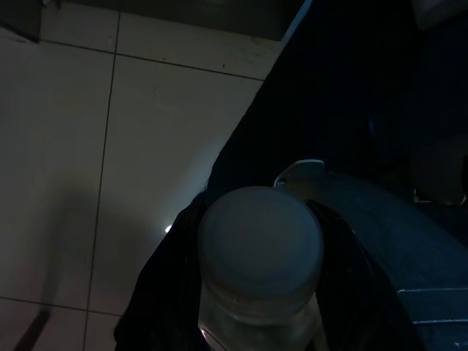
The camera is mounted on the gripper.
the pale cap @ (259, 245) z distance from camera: 8.1cm
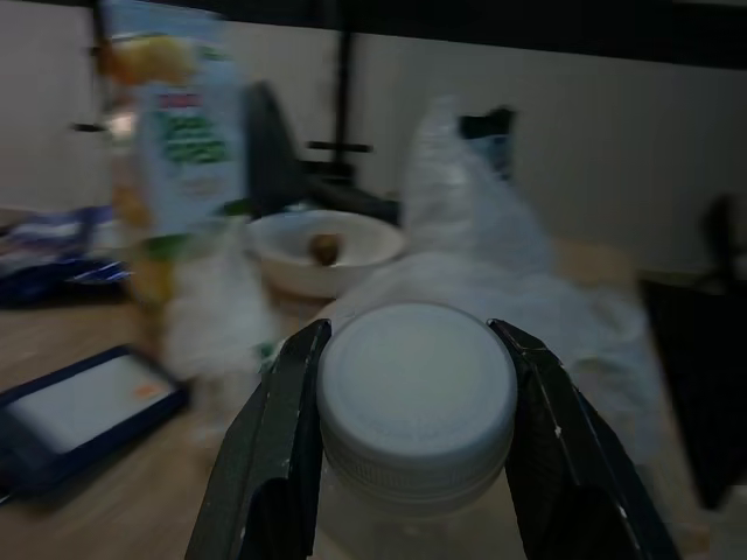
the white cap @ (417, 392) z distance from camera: 8.1cm
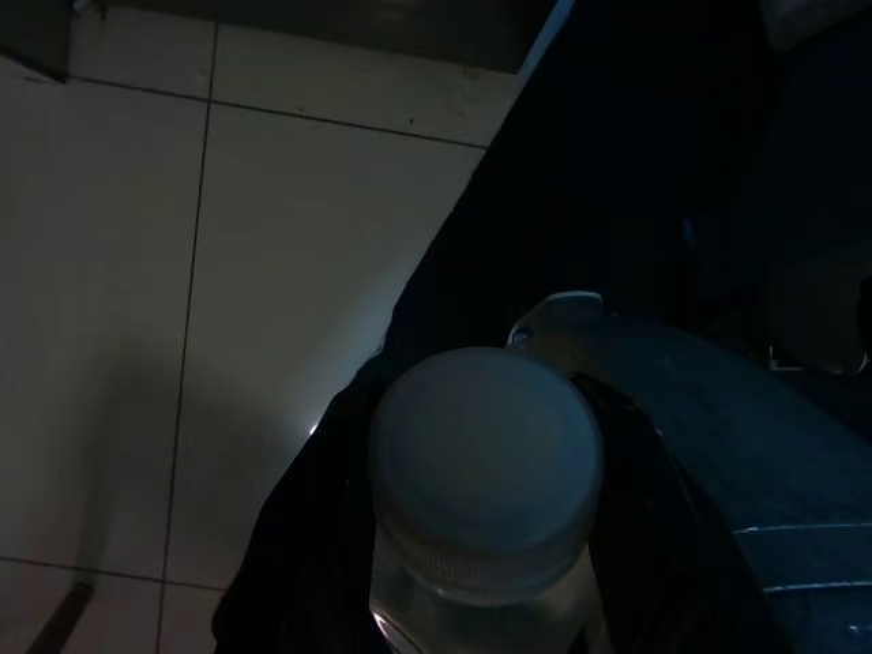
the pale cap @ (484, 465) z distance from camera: 7.8cm
